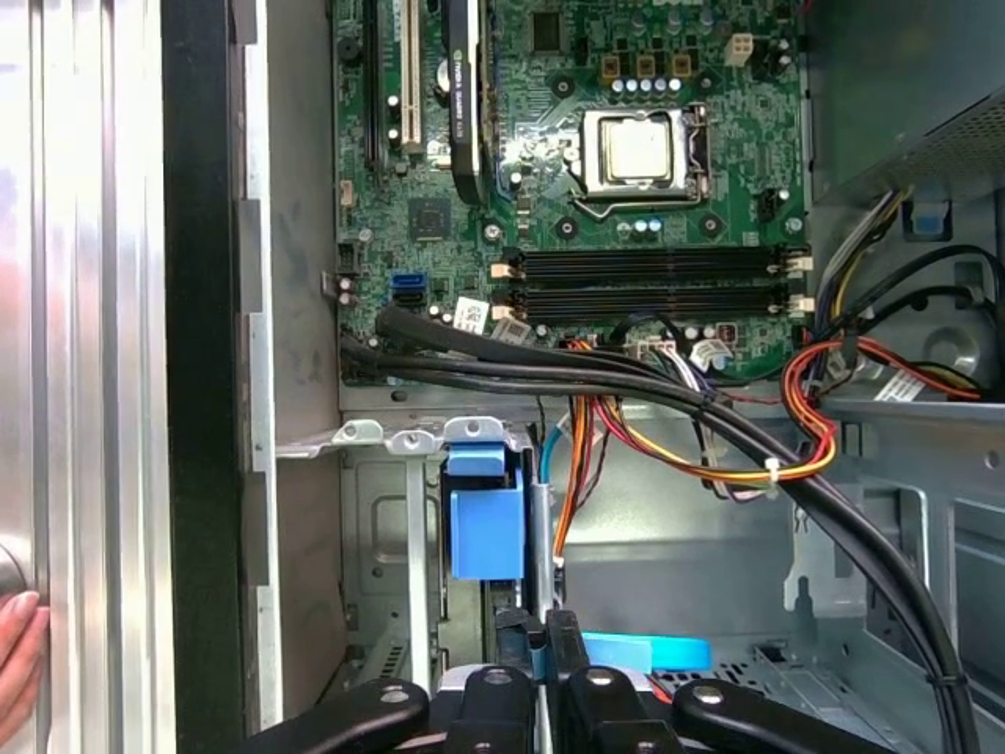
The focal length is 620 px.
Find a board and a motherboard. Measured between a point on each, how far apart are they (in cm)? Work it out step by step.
Board: at (405, 220), depth: about 32.6 cm
Motherboard: at (562, 168), depth: about 32.6 cm
Difference across the image: about 8.7 cm
Depth difference = 32.6 - 32.6 = 0.0 cm
Total distance = sqrt(difference across the image^2 + depth difference^2) = sqrt(8.7^2 + 0.0^2) = 8.7 cm
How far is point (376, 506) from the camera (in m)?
0.336
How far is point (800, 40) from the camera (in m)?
0.328
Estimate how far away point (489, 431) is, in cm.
18.2
